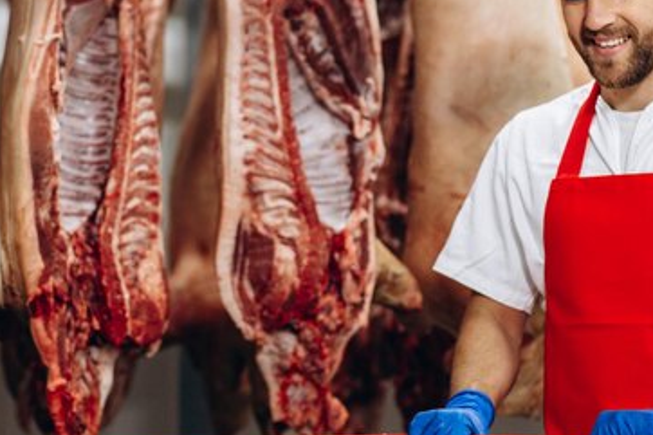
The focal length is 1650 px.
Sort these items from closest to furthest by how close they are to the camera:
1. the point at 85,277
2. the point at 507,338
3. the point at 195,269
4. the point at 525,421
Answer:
the point at 507,338 → the point at 85,277 → the point at 195,269 → the point at 525,421

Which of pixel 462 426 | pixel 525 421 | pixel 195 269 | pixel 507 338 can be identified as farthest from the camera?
pixel 525 421

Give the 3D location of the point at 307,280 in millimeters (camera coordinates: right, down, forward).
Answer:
(-36, 121, 3161)

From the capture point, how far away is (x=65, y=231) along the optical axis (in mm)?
2975

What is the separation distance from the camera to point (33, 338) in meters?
2.83

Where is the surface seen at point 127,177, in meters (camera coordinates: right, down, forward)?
(-0.37, -0.07, 3.05)

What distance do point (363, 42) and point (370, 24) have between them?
4 cm

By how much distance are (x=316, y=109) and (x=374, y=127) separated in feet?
0.40

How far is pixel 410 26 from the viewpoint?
12.7ft

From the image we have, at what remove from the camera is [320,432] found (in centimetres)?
316

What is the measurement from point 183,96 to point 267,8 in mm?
975

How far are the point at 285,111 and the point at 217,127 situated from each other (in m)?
0.14

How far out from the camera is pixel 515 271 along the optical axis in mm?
2548

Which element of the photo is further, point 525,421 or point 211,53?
point 525,421

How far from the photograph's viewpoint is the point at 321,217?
3268 millimetres

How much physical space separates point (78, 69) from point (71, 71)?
0.05 ft

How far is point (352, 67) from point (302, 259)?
44 cm

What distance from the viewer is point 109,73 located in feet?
10.2

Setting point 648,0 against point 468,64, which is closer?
point 648,0

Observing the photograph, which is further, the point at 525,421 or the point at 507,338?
the point at 525,421

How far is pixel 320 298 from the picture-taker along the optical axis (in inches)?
125

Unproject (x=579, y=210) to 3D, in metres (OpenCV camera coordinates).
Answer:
(0.36, -0.01, 2.34)

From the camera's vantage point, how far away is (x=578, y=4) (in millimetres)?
2321
